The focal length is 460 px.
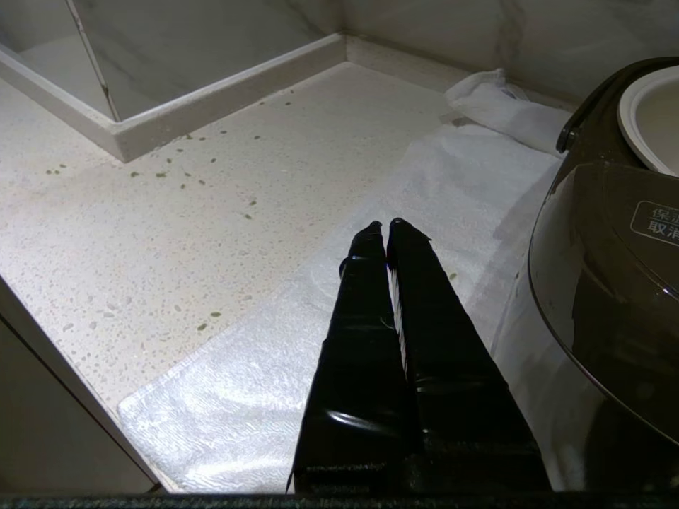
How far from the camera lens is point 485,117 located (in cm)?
57.5

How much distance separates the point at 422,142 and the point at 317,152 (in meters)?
0.134

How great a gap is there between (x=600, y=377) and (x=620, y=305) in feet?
0.098

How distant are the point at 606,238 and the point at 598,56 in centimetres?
50.3

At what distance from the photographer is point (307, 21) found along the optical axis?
718mm

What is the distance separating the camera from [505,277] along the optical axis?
1.342 ft

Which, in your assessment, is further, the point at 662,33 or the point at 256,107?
the point at 256,107

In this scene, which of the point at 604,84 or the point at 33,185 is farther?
the point at 33,185

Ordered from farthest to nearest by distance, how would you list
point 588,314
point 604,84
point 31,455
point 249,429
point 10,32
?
point 31,455 → point 10,32 → point 604,84 → point 249,429 → point 588,314

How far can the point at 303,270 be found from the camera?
42.6 cm

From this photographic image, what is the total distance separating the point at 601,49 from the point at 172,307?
566 millimetres

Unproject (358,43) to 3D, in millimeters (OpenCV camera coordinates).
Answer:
(33, -357, 770)

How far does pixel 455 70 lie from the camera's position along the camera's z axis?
2.225 feet

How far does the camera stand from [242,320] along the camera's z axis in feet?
1.272

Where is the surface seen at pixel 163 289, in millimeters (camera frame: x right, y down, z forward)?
(-162, 33, 426)

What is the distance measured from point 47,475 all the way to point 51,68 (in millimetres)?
641

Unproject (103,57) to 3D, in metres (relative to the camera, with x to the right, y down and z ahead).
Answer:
(-0.265, -0.221, 0.520)

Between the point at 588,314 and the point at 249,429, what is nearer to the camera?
the point at 588,314

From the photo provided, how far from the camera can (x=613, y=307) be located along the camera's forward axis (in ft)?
0.498

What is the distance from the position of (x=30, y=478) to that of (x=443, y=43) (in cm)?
94.5

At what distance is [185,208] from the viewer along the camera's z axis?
51.1cm

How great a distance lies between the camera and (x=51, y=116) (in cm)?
66.8

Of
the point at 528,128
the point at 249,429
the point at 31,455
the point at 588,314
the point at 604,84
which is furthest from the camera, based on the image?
the point at 31,455
